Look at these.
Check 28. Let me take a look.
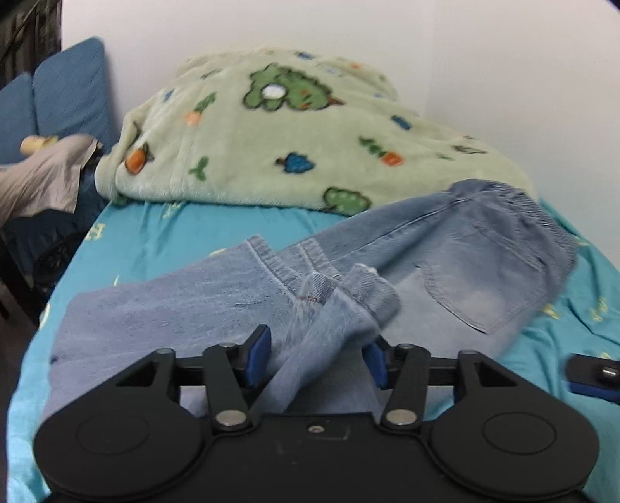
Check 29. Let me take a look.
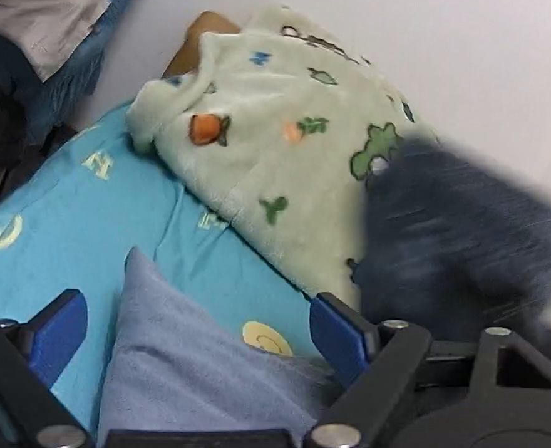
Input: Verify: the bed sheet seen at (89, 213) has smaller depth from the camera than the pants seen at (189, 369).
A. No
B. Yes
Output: A
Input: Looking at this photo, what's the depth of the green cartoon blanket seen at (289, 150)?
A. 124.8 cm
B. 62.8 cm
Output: B
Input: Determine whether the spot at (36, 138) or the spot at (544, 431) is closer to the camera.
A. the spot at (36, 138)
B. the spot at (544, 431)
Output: B
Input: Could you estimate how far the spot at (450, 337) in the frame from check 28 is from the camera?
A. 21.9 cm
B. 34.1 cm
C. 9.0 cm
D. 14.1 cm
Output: A
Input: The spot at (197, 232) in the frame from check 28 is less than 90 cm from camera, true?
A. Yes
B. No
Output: A
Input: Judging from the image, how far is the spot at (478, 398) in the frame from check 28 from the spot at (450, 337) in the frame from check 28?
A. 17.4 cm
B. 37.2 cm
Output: A
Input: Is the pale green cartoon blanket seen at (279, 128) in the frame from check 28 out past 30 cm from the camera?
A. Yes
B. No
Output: A
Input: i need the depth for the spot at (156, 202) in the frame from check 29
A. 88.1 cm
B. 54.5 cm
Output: B
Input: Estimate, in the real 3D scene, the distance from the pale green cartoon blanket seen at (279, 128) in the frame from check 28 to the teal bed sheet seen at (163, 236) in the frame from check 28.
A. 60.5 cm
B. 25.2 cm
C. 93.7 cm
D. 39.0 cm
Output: B
